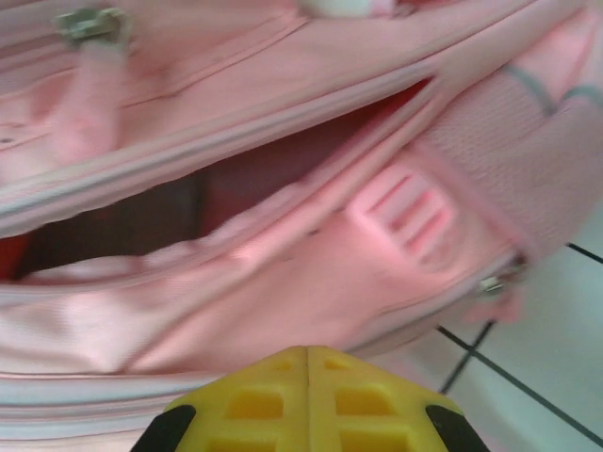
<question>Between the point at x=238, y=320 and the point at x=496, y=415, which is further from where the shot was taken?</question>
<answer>The point at x=496, y=415.</answer>
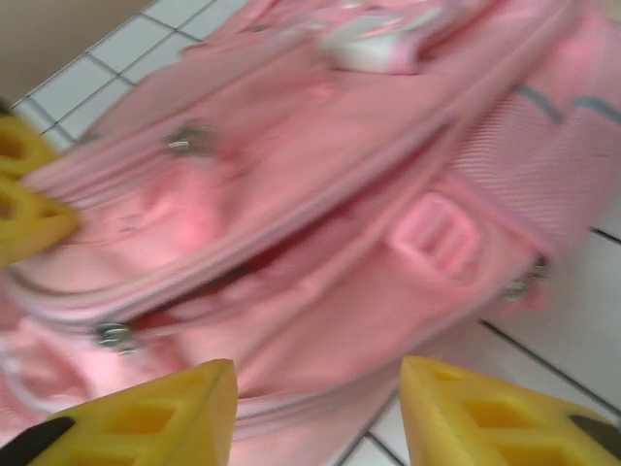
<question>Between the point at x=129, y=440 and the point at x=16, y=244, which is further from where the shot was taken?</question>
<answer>The point at x=16, y=244.</answer>
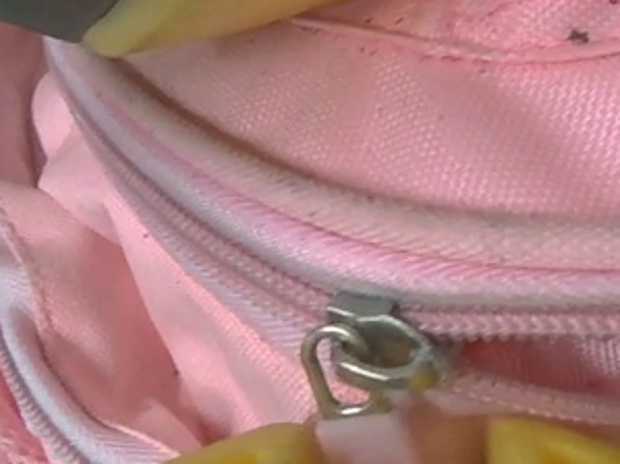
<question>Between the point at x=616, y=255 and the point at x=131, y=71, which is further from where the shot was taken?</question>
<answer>The point at x=131, y=71.</answer>
